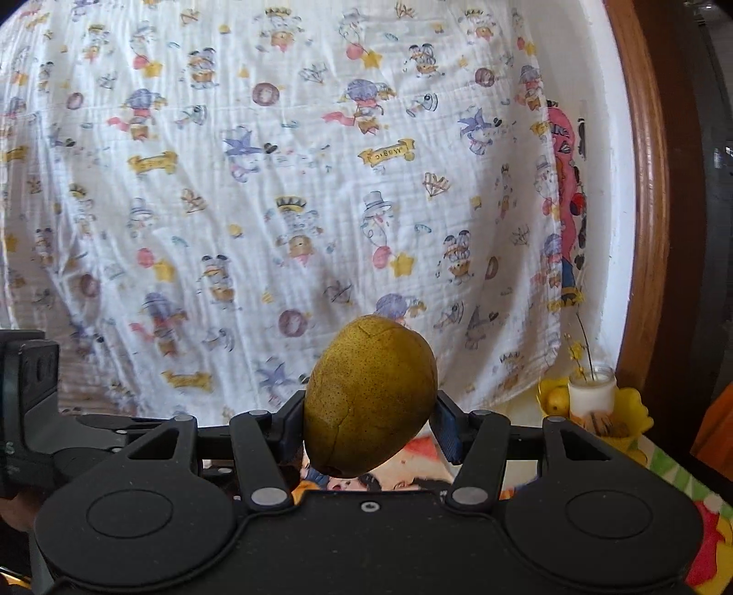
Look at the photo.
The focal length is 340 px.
Next: the surface at (327, 215) or the surface at (605, 346), which is closer to the camera?
=> the surface at (327, 215)
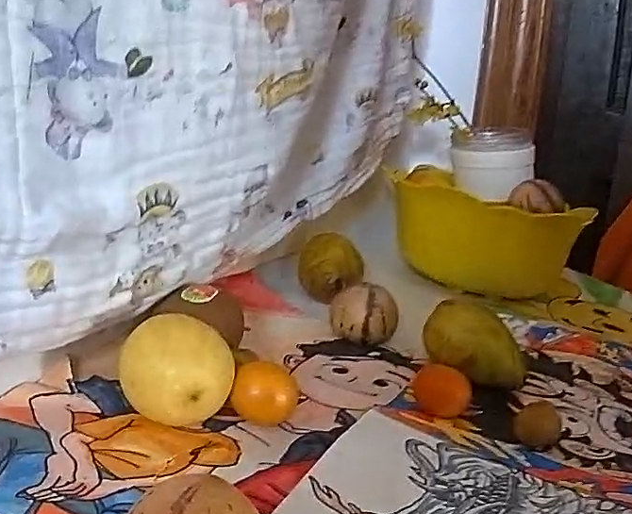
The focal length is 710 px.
Next: the surface at (411, 488) or the surface at (357, 345), which is closer to the camera?
=> the surface at (411, 488)
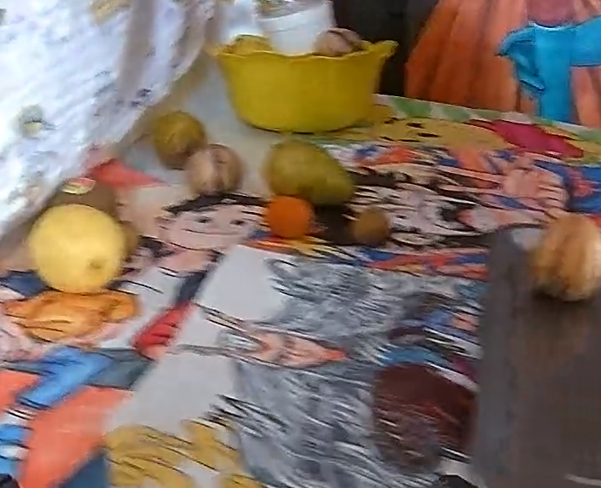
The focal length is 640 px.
Next: the surface at (372, 486) or the surface at (582, 255), which is closer to the camera?
=> the surface at (372, 486)
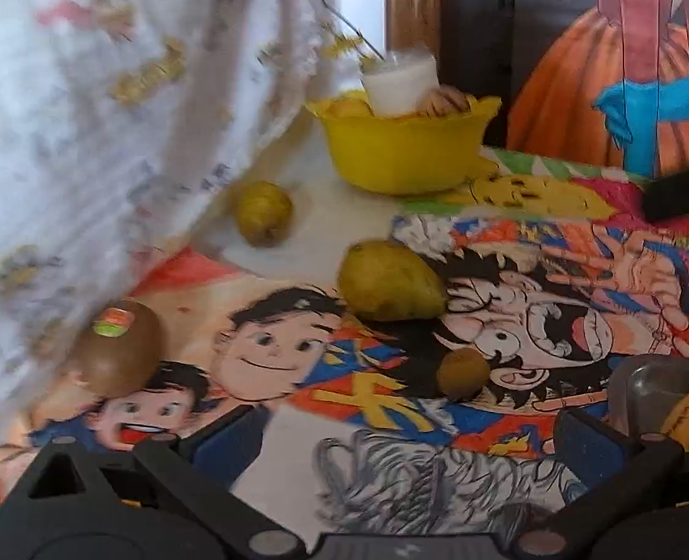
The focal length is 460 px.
Next: the surface at (87, 0) or the surface at (531, 159), which is closer to the camera?
=> the surface at (87, 0)
